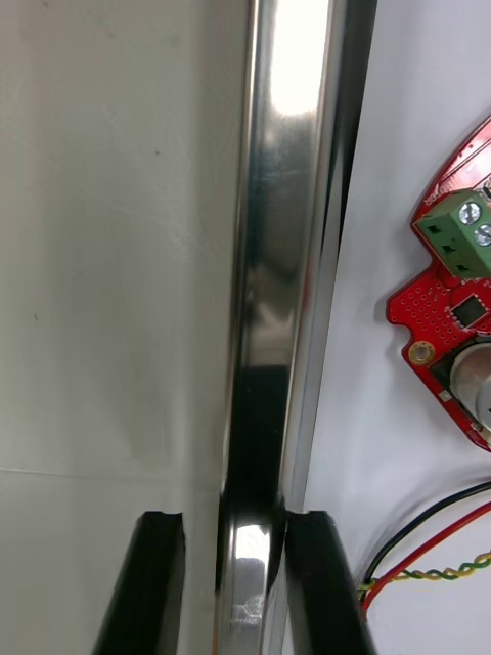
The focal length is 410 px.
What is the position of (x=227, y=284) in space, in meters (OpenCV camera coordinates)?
(-0.002, -0.010, 0.096)

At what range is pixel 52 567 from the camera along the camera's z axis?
13.2cm

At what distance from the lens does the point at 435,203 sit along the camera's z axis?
0.084 meters

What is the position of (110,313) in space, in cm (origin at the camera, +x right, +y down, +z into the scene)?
(-3.1, -0.3, 10.0)

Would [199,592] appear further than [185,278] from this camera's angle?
Yes

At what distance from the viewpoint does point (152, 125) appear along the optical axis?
8.5 cm

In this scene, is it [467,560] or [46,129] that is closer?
[46,129]

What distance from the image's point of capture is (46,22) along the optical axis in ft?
0.258

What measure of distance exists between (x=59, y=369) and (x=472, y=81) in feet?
0.373

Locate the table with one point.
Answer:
[103,256]

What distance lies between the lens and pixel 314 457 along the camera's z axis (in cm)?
11.1

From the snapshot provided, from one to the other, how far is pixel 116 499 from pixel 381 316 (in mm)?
93

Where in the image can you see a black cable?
[408,528]

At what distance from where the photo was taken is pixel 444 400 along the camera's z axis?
9.4cm

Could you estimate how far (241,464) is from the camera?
77 mm

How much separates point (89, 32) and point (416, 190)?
0.074 metres

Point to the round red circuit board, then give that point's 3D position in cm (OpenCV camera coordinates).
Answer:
(449, 317), at (4.8, -0.2, 9.0)

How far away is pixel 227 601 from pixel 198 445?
3.8 centimetres

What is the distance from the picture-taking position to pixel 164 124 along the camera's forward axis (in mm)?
84
